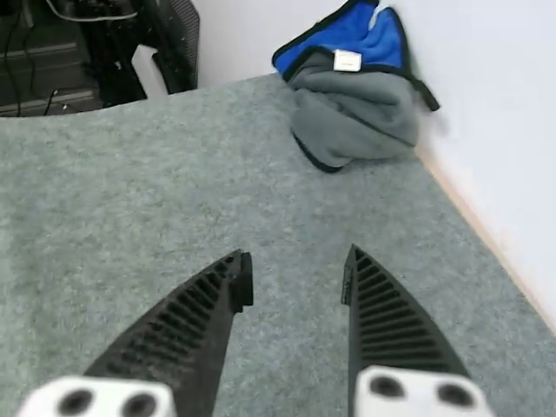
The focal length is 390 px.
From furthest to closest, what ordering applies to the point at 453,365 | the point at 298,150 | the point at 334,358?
the point at 298,150 > the point at 334,358 > the point at 453,365

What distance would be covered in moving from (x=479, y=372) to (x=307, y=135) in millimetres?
249

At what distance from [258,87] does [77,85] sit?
0.89 meters

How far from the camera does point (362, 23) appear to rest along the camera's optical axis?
38.5cm

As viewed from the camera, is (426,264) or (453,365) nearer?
(453,365)

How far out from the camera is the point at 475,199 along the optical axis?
39.2cm

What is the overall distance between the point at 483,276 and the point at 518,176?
0.09 metres

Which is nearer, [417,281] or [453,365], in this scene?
[453,365]

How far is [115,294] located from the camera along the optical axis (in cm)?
31.7

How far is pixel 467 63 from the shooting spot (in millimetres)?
349

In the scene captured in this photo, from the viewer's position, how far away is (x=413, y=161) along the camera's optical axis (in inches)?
16.08

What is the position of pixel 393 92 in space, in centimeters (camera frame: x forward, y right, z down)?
(35.6, 10.9, -10.0)

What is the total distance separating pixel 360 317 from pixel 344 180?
294mm

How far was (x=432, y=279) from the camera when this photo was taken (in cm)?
35.2

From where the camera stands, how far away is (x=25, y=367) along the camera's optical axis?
28.7cm

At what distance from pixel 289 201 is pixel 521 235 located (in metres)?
0.21

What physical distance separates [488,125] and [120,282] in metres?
0.34

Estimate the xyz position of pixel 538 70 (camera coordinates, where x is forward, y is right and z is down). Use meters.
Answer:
(0.301, 0.202, -0.101)

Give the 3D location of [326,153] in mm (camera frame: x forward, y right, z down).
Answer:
(376, 51, -48)

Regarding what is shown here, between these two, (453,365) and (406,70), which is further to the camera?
(406,70)

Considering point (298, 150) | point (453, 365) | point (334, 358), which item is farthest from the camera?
point (298, 150)

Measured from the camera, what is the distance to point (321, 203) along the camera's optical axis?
0.37 meters

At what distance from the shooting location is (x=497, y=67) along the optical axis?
1.077ft
